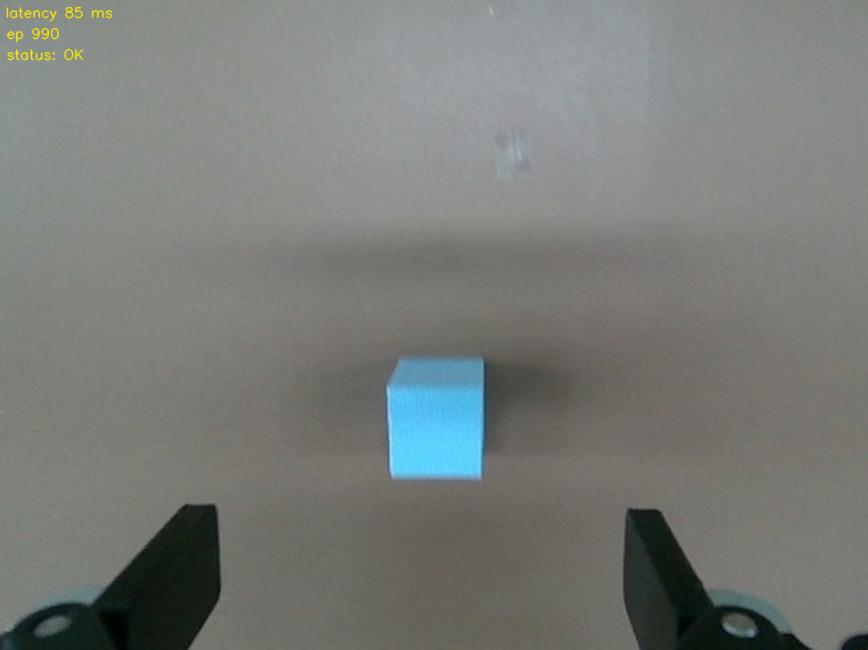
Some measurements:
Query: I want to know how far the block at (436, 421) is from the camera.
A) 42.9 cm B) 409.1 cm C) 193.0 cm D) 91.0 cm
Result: A
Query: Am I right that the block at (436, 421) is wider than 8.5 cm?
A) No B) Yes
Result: A
